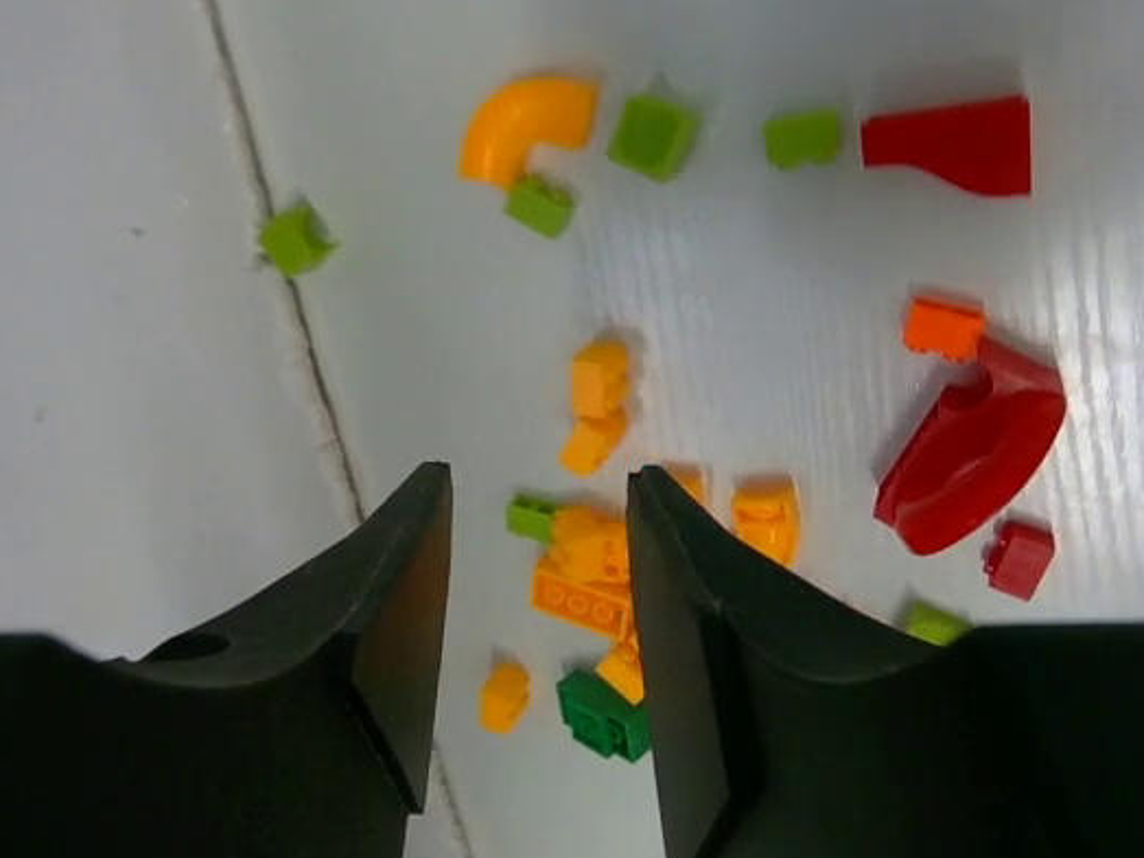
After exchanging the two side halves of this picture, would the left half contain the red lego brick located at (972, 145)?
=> Yes.
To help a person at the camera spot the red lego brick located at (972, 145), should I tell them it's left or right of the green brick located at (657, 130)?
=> Right.
